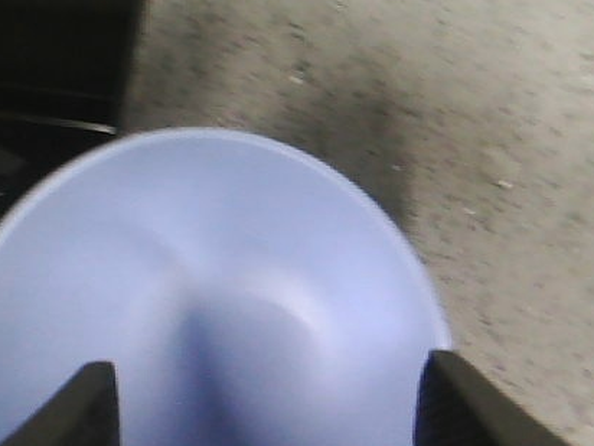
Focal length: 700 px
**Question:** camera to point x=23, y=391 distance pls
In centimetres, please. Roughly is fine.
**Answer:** Estimated at 23 cm.

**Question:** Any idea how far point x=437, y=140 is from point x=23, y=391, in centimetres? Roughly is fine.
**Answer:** Approximately 17 cm.

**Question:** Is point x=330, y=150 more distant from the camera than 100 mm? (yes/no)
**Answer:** yes

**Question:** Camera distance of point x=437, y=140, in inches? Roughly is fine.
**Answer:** 11 in.

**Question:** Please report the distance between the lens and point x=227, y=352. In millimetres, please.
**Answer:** It's roughly 260 mm from the lens.

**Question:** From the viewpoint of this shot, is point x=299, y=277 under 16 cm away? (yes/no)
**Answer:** no

